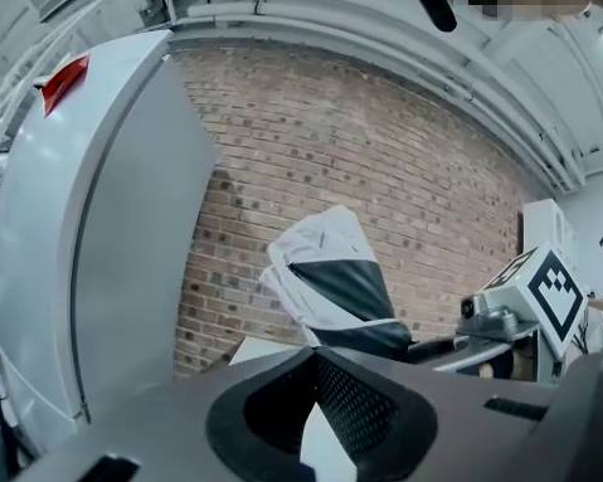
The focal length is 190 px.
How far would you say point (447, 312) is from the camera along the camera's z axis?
867mm

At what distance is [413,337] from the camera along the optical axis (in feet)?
2.733

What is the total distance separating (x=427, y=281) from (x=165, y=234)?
116.0 cm

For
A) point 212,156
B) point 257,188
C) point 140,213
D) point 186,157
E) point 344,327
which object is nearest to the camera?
point 344,327

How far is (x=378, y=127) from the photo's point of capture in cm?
94.7

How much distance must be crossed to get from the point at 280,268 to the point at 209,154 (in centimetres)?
74.5

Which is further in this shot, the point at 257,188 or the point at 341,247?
the point at 257,188

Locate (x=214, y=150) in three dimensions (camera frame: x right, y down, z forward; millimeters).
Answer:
(-357, -380, 724)

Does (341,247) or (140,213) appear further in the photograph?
(140,213)

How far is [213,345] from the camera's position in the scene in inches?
29.21

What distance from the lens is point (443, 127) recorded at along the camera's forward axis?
101.4cm

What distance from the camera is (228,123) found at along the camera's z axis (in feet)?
2.853

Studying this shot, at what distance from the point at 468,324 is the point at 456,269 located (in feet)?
3.500

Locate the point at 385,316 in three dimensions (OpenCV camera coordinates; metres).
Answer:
(0.059, 0.052, 0.120)

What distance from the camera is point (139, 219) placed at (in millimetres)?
400

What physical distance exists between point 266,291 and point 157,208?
20.38 inches

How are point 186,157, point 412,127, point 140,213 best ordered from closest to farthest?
point 140,213 → point 186,157 → point 412,127

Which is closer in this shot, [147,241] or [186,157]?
[147,241]

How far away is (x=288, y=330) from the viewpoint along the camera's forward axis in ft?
2.567

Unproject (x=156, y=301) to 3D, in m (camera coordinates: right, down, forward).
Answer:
(-0.477, 0.189, 0.522)

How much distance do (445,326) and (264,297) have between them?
100.2cm

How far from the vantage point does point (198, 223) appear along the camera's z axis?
80.1 centimetres

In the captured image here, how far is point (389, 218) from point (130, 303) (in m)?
1.054
